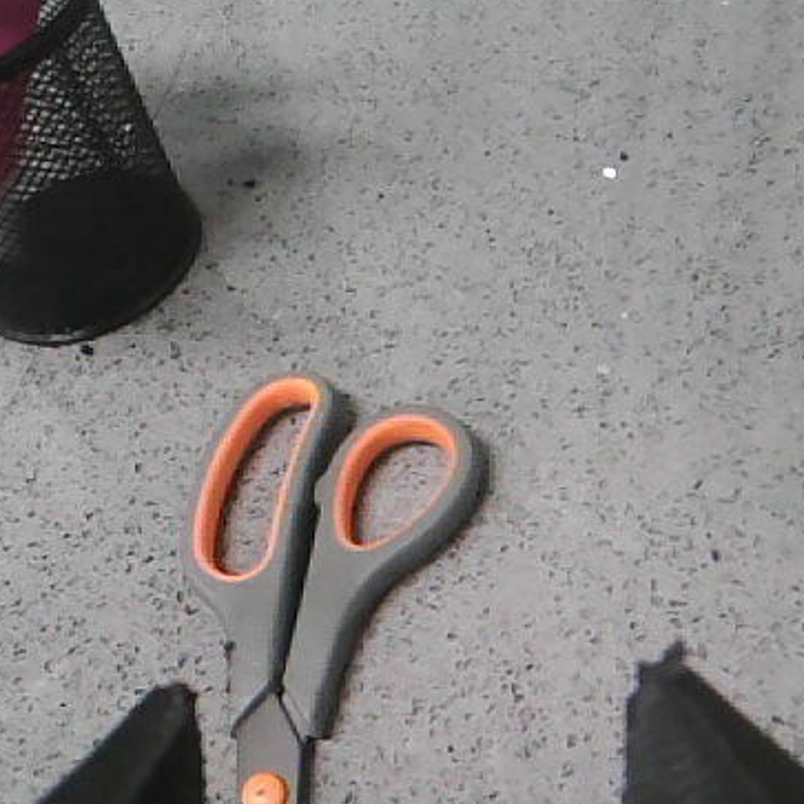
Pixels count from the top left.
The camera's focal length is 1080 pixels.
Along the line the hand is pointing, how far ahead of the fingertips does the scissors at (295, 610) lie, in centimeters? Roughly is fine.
Approximately 14 centimeters.
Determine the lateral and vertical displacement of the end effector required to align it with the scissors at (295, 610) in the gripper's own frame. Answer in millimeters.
The sideways and vertical offset from the gripper's axis to the scissors at (295, 610) is 30 millimeters left and 60 millimeters down.
